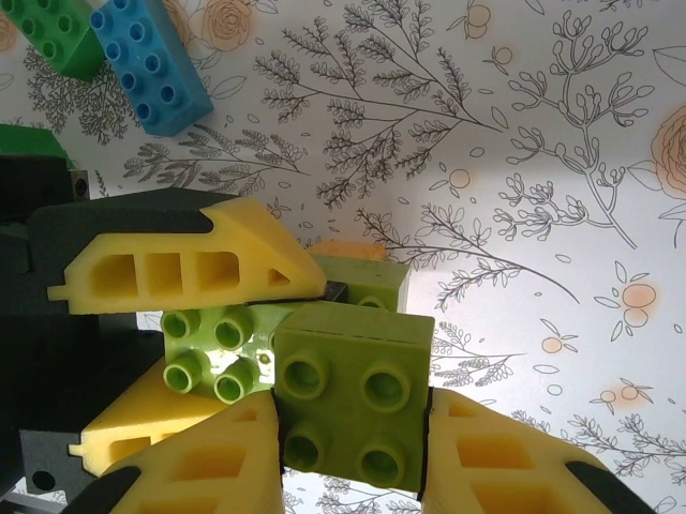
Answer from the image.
If you cut the photo vertically between the dark green brick at (48, 36) and the blue brick at (151, 70), would the blue brick at (151, 70) be on the left-hand piece?
no
Measuring each object's horizontal distance from the right edge of the image, which is closer, the blue brick at (151, 70) or the dark green brick at (48, 36)?
the blue brick
